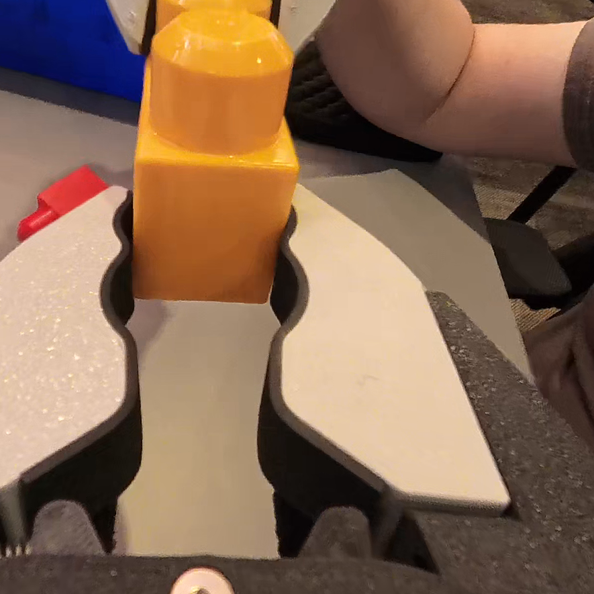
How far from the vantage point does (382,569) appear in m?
0.058

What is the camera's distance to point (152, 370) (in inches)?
11.98

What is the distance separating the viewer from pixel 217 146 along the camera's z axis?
0.096m

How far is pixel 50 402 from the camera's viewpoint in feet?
0.232

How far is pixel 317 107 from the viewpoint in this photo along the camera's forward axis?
0.440 metres

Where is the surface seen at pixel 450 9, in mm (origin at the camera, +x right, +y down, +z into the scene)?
(103, -203, 374)

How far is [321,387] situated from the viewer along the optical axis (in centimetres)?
8.0

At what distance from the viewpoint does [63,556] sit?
5.4cm

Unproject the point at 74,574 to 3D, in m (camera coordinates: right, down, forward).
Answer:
(-0.022, 0.026, 0.052)

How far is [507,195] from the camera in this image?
1684 mm

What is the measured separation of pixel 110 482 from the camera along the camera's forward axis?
74 mm
